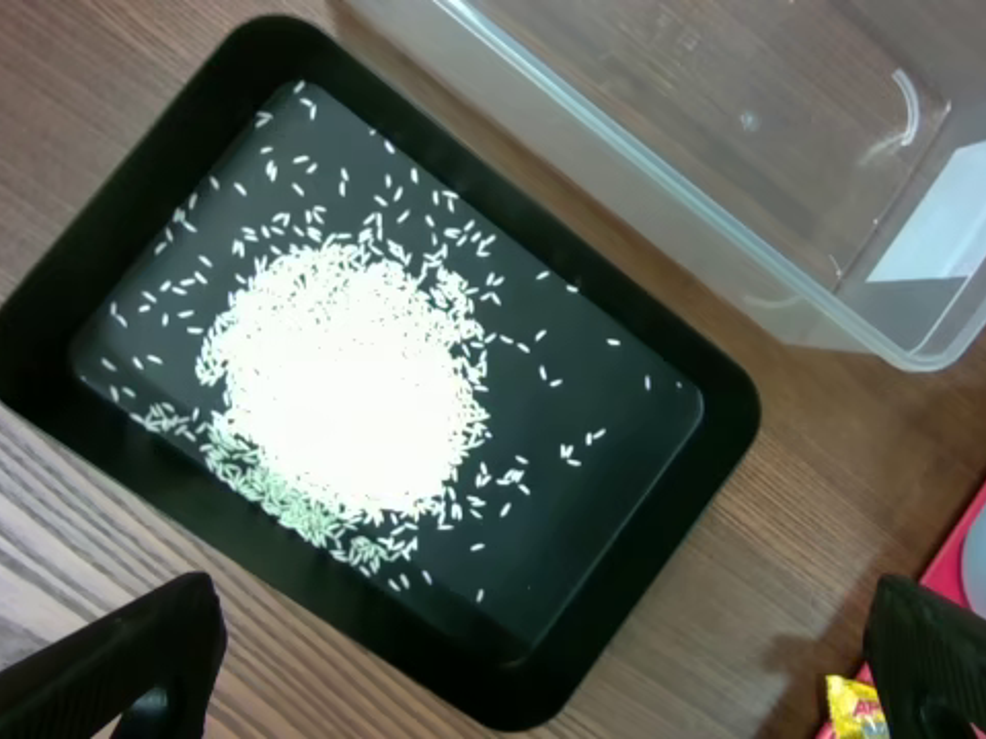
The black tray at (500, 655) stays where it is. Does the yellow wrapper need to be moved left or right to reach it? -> left
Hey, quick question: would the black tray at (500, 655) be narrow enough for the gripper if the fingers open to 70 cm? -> yes
